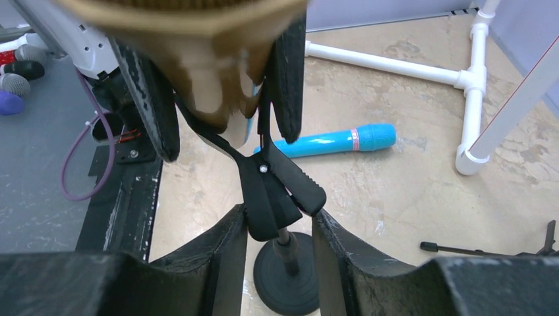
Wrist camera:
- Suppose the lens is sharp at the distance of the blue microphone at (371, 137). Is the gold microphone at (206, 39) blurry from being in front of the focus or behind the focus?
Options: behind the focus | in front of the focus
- in front of the focus
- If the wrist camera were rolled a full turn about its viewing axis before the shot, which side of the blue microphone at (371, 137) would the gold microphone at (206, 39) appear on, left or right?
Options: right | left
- left
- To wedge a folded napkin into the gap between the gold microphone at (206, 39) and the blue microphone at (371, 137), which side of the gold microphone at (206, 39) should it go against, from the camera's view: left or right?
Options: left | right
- right
